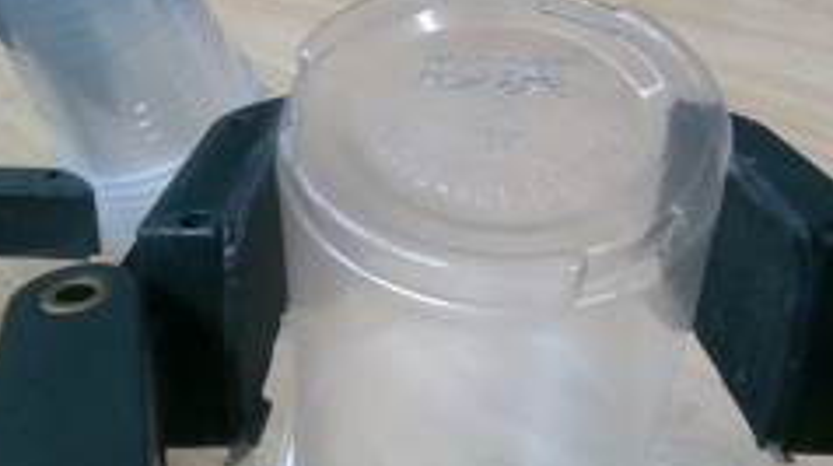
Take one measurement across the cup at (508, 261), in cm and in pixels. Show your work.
Actual span ≈ 4.5 cm
Endpoints: (288, 261), (705, 261)
Apparent span = 705 - 288 = 417 px
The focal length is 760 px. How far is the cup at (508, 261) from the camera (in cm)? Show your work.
Depth = focal length · actual span / apparent span = 760 · 4.5 / 417 = 8.2 cm
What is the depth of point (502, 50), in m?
0.09
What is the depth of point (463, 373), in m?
0.08
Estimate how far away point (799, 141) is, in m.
0.30
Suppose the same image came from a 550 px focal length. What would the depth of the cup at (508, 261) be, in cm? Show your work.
Depth = focal length · actual span / apparent span = 550 · 4.5 / 417 = 5.9 cm
